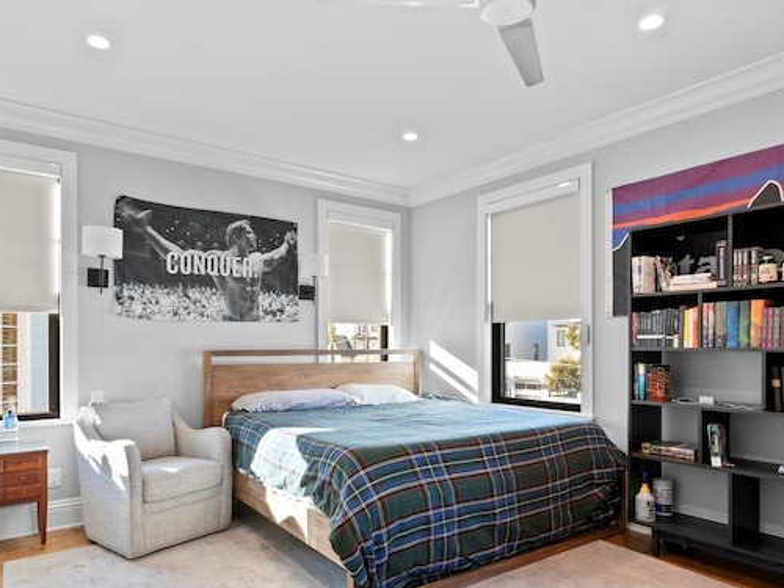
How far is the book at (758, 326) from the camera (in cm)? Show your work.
Opposite edges: (761, 299), (758, 348)
Physical size ≈ 24.5 cm
Size in pixels = √((761 − 758)² + (348 − 299)²) = 49 px
Focal length ≈ 580 px
Depth = focal length × physical size / size in pixels = 580 × 24.5 / 49 = 290.0 cm
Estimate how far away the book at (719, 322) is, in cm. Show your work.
Opposite edges: (720, 301), (719, 347)
Physical size ≈ 24.2 cm
Size in pixels = √((720 − 719)² + (347 − 301)²) = 46 px
Depth = focal length × physical size / size in pixels = 580 × 24.2 / 46 = 305.1 cm
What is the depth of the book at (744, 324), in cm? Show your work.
Opposite edges: (744, 300), (743, 348)
Physical size ≈ 24.5 cm
Size in pixels = √((744 − 743)² + (348 − 300)²) = 48 px
Depth = focal length × physical size / size in pixels = 580 × 24.5 / 48 = 296.0 cm
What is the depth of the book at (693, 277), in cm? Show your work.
Opposite edges: (671, 279), (714, 277)
Physical size ≈ 24.2 cm
Size in pixels = √((714 − 671)² + (279 − 277)²) = 43 px
Depth = focal length × physical size / size in pixels = 580 × 24.2 / 43 = 326.4 cm
